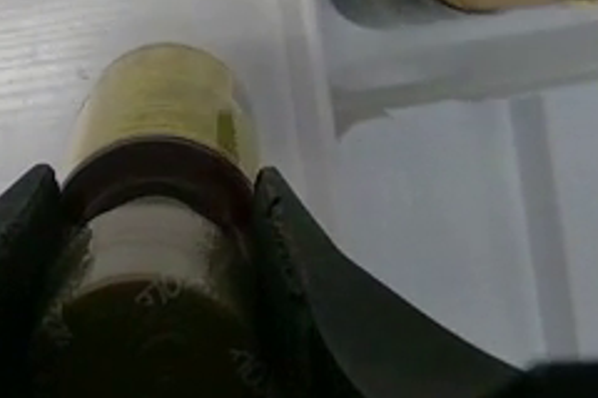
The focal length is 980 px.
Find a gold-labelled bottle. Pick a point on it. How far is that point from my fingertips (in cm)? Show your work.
Where the fingertips would meet: pixel (151, 178), depth ≈ 14.9 cm
Gold-labelled bottle: pixel (145, 356), depth ≈ 10.6 cm
Ahead = object depth - fingertip depth = 10.6 - 14.9 = -4.3 cm
Right of the fingertips ≈ 0.1 cm
Down from the fingertips ≈ 1.4 cm
Straight-line distance = sqrt(ahead^2 + right^2 + down^2) = sqrt((-4.3)^2 + 0.1^2 + 1.4^2) = 4.5 cm
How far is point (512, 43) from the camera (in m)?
0.38
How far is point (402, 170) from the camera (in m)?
0.38
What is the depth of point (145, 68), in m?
0.19
